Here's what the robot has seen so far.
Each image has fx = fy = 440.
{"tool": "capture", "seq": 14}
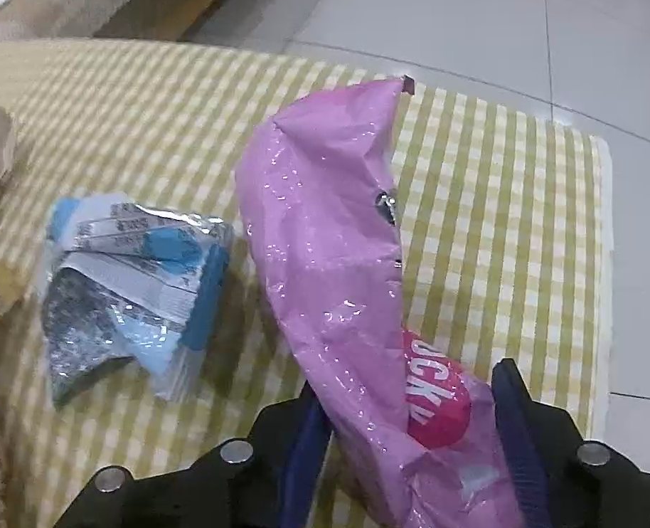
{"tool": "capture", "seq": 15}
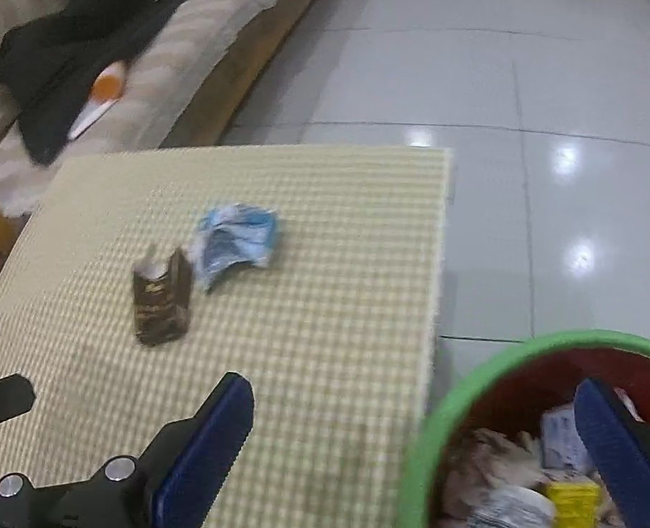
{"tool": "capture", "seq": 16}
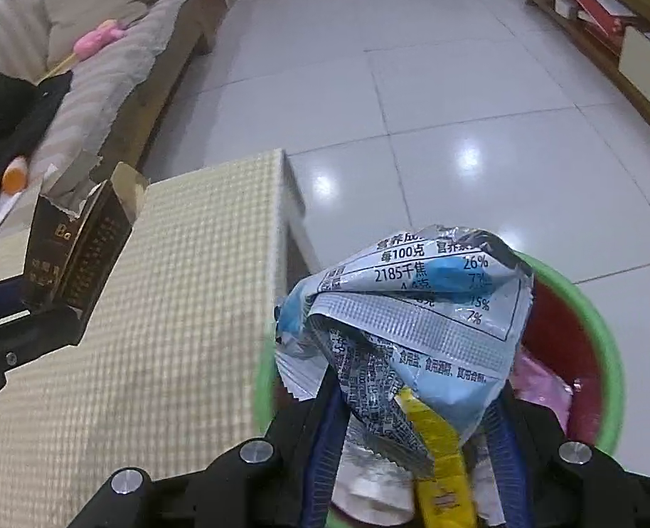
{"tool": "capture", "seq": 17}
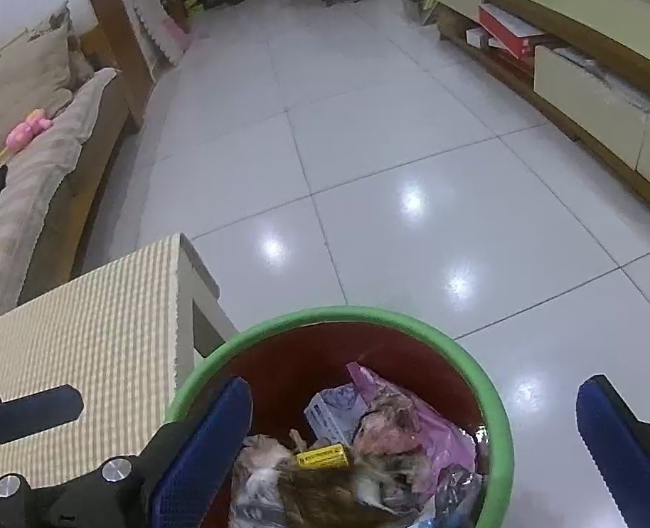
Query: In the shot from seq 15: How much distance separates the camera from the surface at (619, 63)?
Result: The z-distance from the camera to the surface at (619, 63) is 1.14 m.
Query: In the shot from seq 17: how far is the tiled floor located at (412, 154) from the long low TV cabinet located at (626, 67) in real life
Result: Straight-line distance, the long low TV cabinet located at (626, 67) to the tiled floor located at (412, 154): 0.67 m.
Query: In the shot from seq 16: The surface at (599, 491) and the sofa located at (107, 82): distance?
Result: The surface at (599, 491) and the sofa located at (107, 82) sit about 1.33 m from each other.
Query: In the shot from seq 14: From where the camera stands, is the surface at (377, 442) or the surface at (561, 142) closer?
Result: Measured from the camera, the closer of the surface at (377, 442) and the surface at (561, 142) is the surface at (377, 442).
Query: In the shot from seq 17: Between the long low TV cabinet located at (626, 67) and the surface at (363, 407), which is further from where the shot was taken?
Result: Of the surface at (363, 407) and the long low TV cabinet located at (626, 67), the more distant from the viewpoint is the long low TV cabinet located at (626, 67).
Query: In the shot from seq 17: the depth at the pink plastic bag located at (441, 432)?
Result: The pink plastic bag located at (441, 432) sits 0.32 m from the camera.
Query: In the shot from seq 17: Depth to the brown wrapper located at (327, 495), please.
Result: The picture puts the brown wrapper located at (327, 495) at a depth of 0.29 m.
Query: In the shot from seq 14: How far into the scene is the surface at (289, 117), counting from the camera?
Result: The depth at the surface at (289, 117) is 0.11 m.
